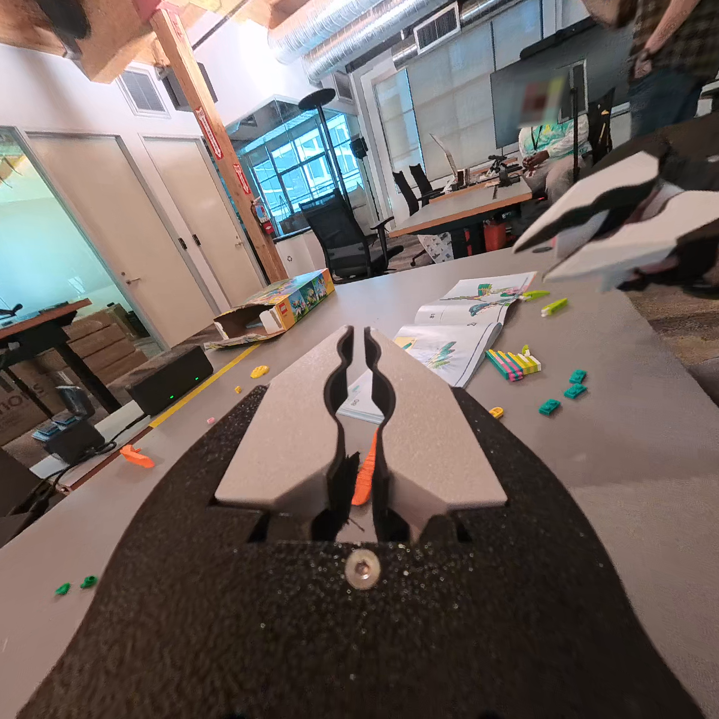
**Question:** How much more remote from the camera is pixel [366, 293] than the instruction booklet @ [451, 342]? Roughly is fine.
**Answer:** approximately 14 in

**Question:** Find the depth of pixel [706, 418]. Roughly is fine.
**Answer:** approximately 8 in

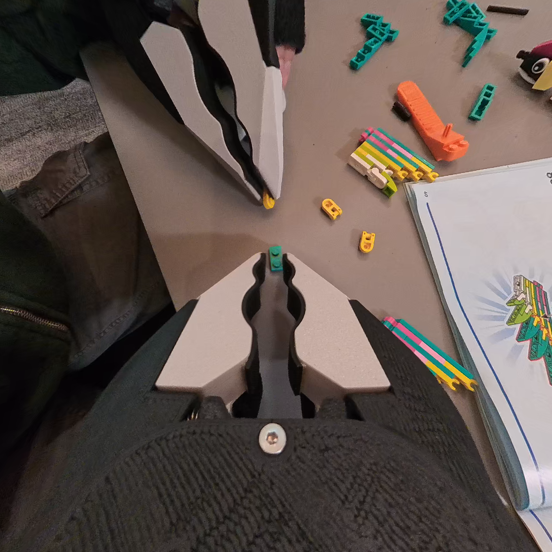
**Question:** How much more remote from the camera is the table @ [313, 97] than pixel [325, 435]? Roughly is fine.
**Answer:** approximately 5 in

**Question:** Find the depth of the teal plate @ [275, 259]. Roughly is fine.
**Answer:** approximately 6 in

